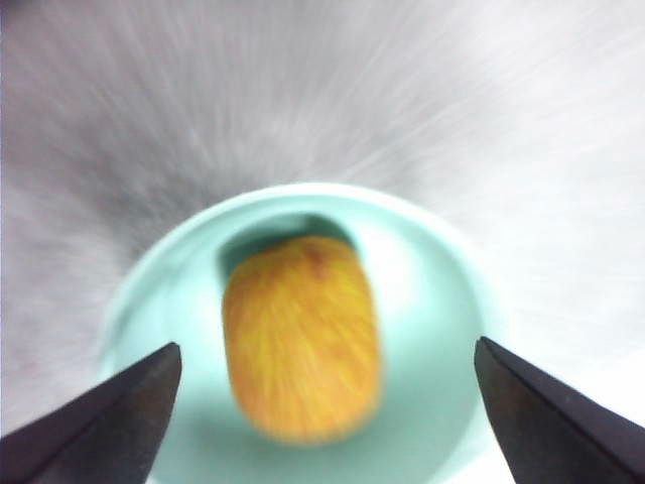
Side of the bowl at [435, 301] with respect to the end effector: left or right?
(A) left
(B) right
(B)
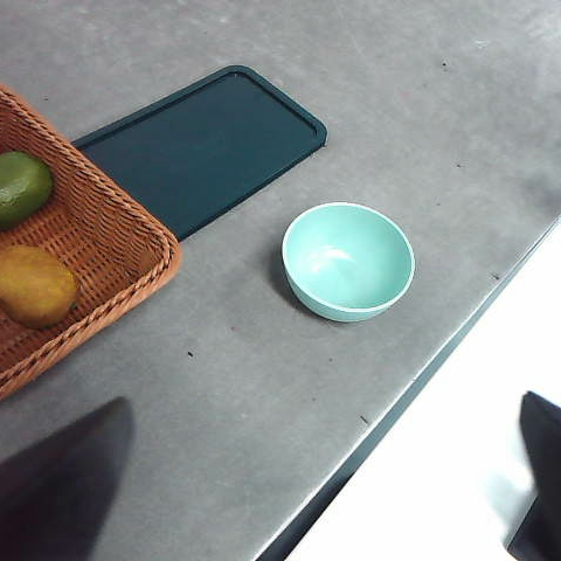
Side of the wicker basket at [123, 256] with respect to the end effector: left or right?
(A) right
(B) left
(B)
